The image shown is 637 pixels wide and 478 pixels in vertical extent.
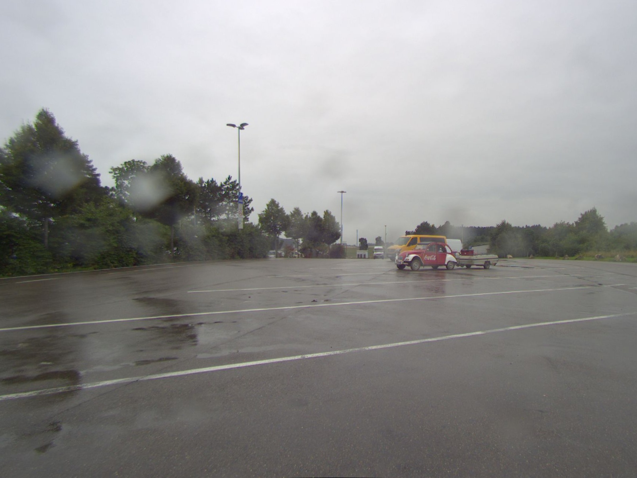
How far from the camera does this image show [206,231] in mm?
27573

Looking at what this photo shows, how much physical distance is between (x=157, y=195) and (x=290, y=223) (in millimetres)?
22821

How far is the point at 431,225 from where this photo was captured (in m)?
55.0

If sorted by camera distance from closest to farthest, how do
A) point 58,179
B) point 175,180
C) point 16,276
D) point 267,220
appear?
point 16,276
point 58,179
point 175,180
point 267,220

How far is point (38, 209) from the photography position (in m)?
16.8

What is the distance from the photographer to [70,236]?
17892mm

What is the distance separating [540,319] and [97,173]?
208ft

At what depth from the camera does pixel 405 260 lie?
2043cm

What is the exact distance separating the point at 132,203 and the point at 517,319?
2204 cm

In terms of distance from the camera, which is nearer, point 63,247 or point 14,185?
point 14,185

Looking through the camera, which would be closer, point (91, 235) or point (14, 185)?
point (14, 185)

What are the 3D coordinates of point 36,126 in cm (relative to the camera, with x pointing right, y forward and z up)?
(-1140, 1655, 437)

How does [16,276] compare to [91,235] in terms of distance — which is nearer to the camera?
[16,276]

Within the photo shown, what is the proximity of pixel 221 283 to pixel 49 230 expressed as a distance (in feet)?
31.8

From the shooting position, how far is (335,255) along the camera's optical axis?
196 feet

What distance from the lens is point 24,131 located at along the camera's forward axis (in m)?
16.7

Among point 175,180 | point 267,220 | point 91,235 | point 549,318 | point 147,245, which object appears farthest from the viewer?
point 267,220

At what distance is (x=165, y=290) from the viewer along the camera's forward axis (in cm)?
1088

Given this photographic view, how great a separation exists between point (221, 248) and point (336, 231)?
27527 mm

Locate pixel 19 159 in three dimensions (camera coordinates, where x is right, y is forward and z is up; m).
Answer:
(-11.53, 15.81, 2.96)

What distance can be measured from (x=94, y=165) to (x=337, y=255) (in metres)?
36.2

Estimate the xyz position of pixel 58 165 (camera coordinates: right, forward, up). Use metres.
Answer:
(-10.61, 16.62, 2.88)

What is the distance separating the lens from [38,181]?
16.4 metres
